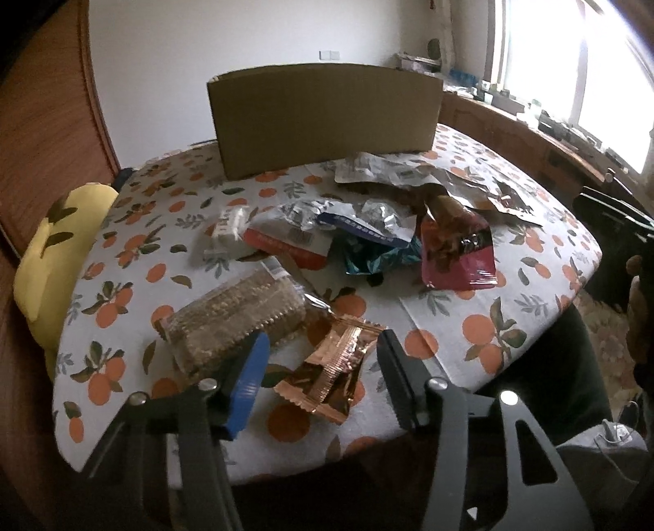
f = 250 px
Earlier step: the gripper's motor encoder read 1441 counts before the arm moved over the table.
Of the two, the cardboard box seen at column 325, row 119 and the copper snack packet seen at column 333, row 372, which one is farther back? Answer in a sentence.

The cardboard box lies farther out.

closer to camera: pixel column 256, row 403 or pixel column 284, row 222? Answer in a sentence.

The nearer one is pixel column 256, row 403.

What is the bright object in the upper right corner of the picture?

It is a window with daylight coming through it.

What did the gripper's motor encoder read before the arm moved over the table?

The motor encoder read 1441 counts.

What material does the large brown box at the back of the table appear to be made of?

Cardboard

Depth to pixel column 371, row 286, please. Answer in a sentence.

The depth is 0.167 m.

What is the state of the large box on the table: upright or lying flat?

The box is standing upright on the table.

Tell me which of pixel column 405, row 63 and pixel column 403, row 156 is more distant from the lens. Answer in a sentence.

That would be pixel column 405, row 63.

